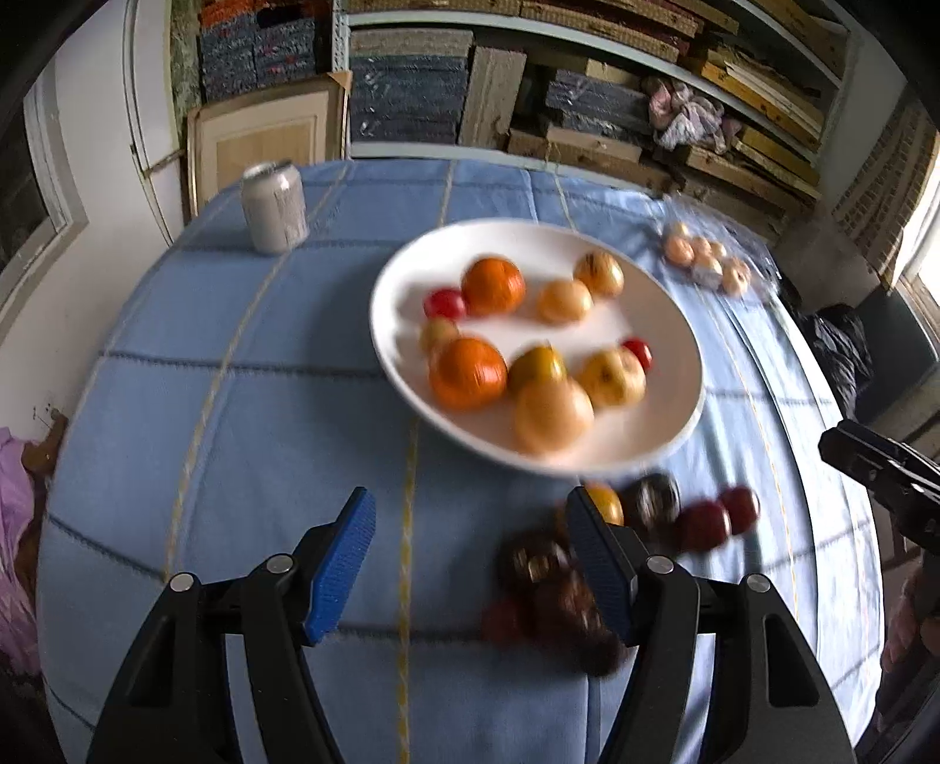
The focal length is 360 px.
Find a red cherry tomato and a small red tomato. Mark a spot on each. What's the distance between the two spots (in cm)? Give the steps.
Red cherry tomato: pixel (631, 343), depth ≈ 24.5 cm
Small red tomato: pixel (445, 303), depth ≈ 24.6 cm
Difference across the image ≈ 13.8 cm
Depth difference = 24.6 - 24.5 = 0.1 cm
Total distance = sqrt(difference across the image^2 + depth difference^2) = sqrt(13.8^2 + 0.1^2) = 13.8 cm
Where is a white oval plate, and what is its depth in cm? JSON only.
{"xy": [624, 441], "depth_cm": 22.2}
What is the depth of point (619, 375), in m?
0.210
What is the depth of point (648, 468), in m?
0.228
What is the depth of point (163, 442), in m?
0.190
